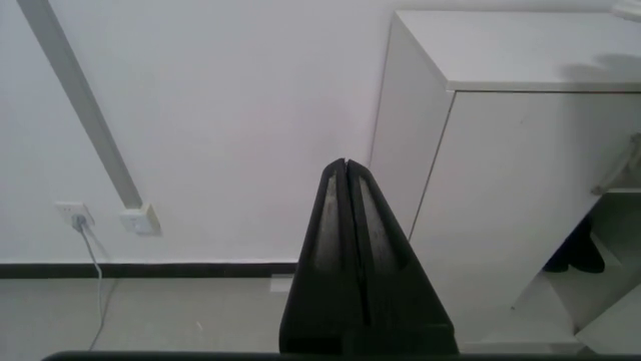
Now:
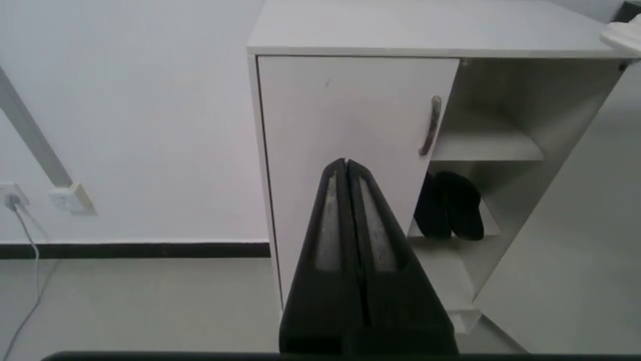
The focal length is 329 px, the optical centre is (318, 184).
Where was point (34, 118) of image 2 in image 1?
[114, 139]
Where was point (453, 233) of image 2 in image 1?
[570, 265]
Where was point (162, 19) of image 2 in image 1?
[269, 34]
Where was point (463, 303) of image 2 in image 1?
[562, 335]
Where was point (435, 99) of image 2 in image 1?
[635, 138]
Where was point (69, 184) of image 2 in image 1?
[139, 204]
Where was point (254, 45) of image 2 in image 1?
[456, 80]
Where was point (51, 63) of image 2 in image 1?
[141, 82]
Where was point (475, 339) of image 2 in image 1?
out of view
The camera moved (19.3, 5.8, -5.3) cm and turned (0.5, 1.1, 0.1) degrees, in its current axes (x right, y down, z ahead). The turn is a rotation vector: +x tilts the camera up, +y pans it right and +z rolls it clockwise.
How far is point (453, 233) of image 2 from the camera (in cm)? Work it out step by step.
Match in image 1: (570, 265)
Lens distortion: small
Without the rotation = (570, 265) rotated by (-0.5, -1.1, -0.1) degrees = (561, 266)
Disparity in x = 561 - 453 = 108 px
Pixels from centre = 561 - 318 = 243 px
Depth = (focal length * move right - pixels from centre * move ahead) / disparity = (329 * 19.3 - 243 * (-5.3)) / 108 = (6349.7 - (-1287.9)) / 108 = 7637.6 / 108 = 70.7 cm
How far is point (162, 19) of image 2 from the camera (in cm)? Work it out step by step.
Match in image 1: (269, 34)
Lens distortion: small
Without the rotation = (269, 34) rotated by (-0.5, -1.1, -0.1) degrees = (262, 37)
Disparity in x = 262 - 162 = 100 px
Pixels from centre = 262 - 318 = -56 px
Depth = (focal length * move right - pixels from centre * move ahead) / disparity = (329 * 19.3 - (-56) * (-5.3)) / 100 = (6349.7 - 296.8) / 100 = 6052.9 / 100 = 60.5 cm
